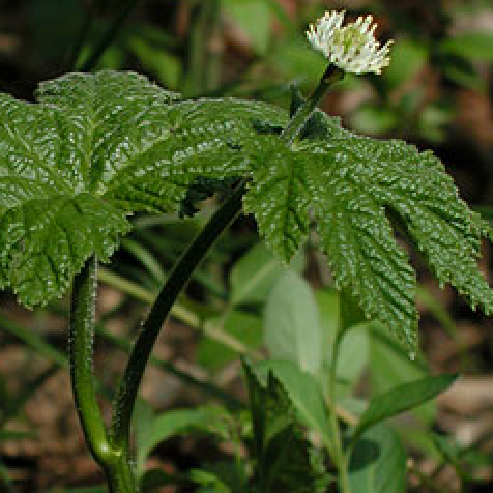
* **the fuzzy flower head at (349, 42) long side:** 1.5 cm
